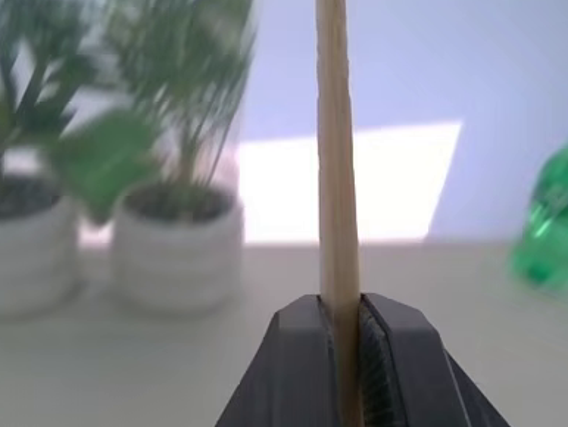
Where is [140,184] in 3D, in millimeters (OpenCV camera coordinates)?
(-107, -21, 438)

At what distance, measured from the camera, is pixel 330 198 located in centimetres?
9.5

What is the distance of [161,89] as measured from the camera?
0.416 meters

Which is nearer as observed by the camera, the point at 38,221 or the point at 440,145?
the point at 38,221

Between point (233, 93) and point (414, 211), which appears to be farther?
point (414, 211)

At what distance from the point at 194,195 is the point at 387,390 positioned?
0.389 m

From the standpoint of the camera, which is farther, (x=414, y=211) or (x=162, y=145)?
(x=414, y=211)

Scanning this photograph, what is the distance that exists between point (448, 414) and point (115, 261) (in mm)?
388

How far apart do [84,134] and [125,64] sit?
0.059 metres

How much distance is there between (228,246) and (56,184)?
5.27 inches

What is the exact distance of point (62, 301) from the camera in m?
0.427

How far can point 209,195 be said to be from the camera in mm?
449

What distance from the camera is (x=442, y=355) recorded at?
73 mm

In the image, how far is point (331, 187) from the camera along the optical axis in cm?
9.5

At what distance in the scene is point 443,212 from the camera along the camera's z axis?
2.778 feet

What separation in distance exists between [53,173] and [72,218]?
0.036 meters

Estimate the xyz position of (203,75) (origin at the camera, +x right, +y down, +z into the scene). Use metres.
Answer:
(-0.056, -0.095, 0.417)

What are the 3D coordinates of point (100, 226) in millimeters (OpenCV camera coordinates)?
(-138, 10, 439)

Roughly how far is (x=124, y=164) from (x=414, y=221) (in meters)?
0.513

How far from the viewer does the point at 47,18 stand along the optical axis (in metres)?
0.388

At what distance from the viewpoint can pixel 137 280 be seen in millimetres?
422
